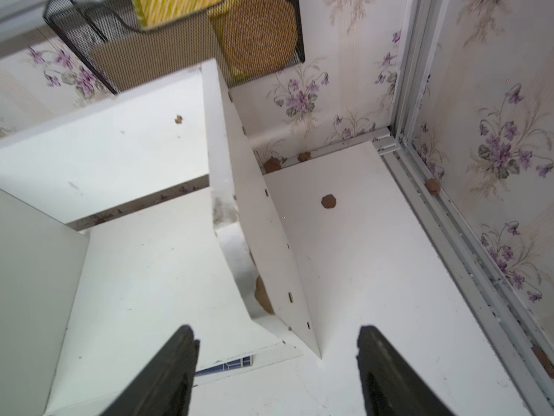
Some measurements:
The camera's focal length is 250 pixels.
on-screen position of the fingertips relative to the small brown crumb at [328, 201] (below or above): Below
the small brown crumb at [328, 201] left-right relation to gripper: Right
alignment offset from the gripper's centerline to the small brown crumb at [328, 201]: Right: 4.4 in, then down: 5.9 in
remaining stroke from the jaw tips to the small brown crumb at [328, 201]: 15.3 in
